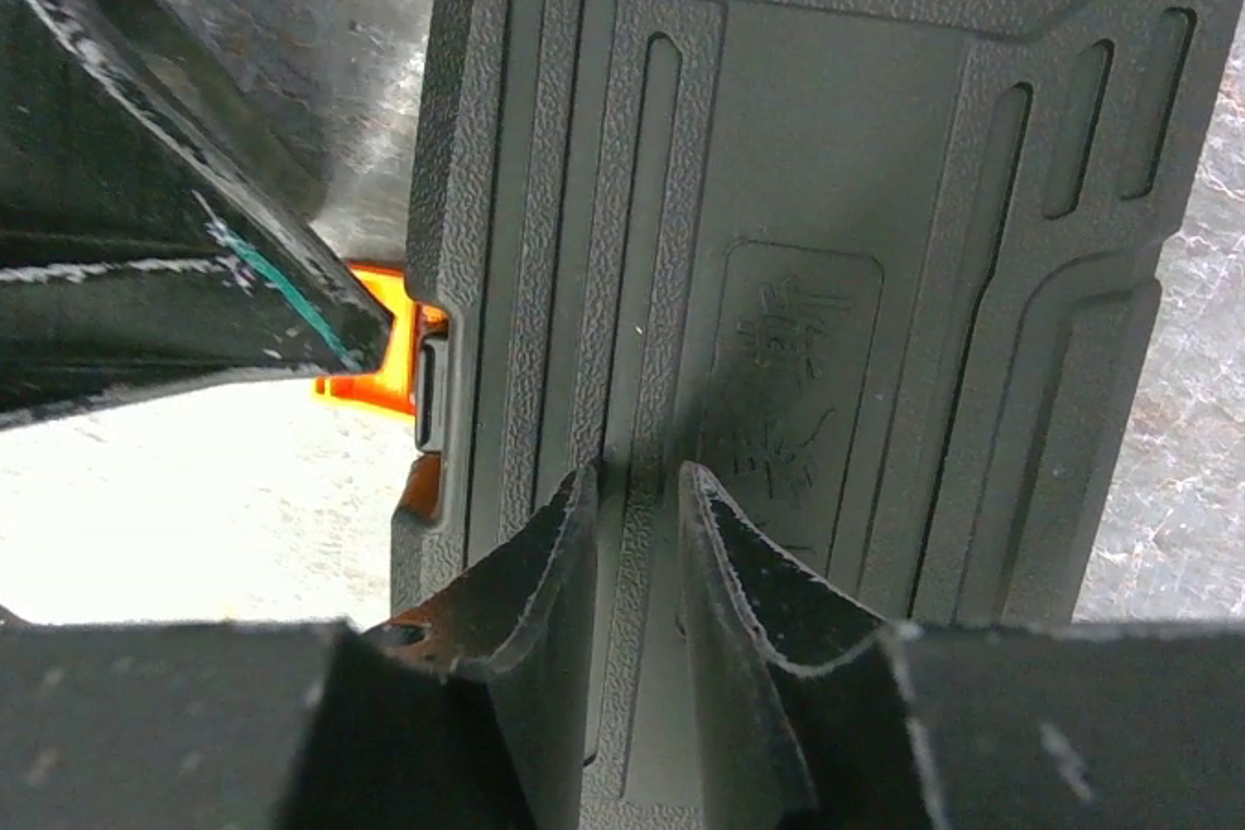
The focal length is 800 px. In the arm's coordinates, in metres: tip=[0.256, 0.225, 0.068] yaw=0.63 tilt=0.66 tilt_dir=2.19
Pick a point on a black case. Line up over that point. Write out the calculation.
Black case: pixel (808, 165)
Going straight down, the gripper lands at: (639, 478)
Offset right in the image ≈ 0.030 m
Offset up in the image ≈ 0.058 m
Image right, in the arm's axes = (cos(yaw), sin(yaw)) = (cos(0.63), sin(0.63)) = (0.808, 0.589)
Image up, in the arm's axes = (-sin(yaw), cos(yaw)) = (-0.589, 0.808)
Move = offset right · image right + offset up · image up = 0.030 · (0.808, 0.589) + 0.058 · (-0.589, 0.808) = (-0.010, 0.065) m
New position = tip + move = (0.256, 0.225) + (-0.010, 0.065) = (0.246, 0.290) m
Distance to move = √((-0.010)² + 0.065²) = 0.066 m
Lined up already (within 0.02 m)? 0.066 ≥ 0.02, so no
